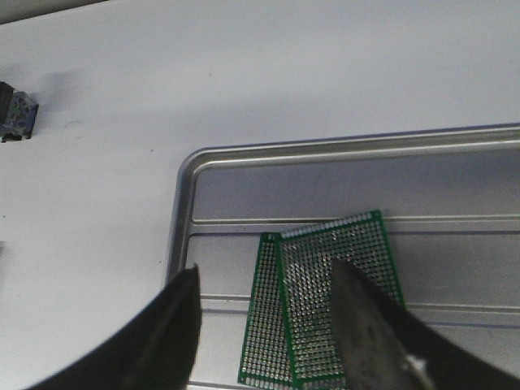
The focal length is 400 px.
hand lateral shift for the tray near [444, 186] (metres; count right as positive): 0.097
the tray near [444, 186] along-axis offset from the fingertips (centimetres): 10.6
